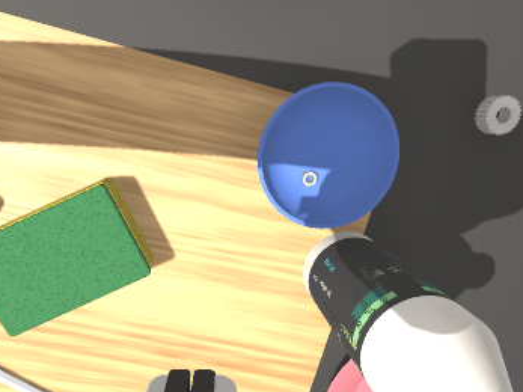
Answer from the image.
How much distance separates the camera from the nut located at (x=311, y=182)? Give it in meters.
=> The nut located at (x=311, y=182) has a depth from the camera of 0.308 meters.
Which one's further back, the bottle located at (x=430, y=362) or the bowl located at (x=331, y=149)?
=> Of the bottle located at (x=430, y=362) and the bowl located at (x=331, y=149), the camera is farther from the bowl.
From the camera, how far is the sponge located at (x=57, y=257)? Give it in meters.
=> In camera coordinates, the sponge located at (x=57, y=257) has a depth of 0.260 meters.
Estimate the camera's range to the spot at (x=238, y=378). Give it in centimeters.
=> From the viewpoint of this photo, the spot at (x=238, y=378) is 34.1 centimeters away.
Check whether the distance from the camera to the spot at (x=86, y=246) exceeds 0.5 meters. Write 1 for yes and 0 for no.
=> 0
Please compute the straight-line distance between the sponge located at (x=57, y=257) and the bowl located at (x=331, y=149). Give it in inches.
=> The straight-line distance between the sponge located at (x=57, y=257) and the bowl located at (x=331, y=149) is 7.9 inches.
